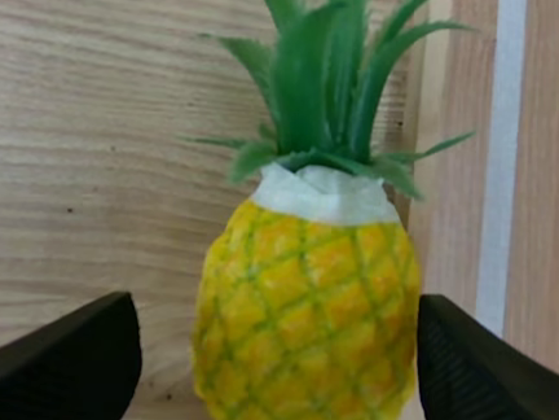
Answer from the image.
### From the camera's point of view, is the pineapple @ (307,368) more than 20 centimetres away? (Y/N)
N

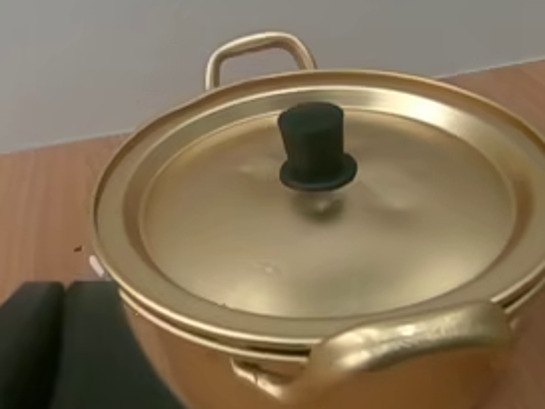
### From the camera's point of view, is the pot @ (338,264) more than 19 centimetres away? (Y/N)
Y

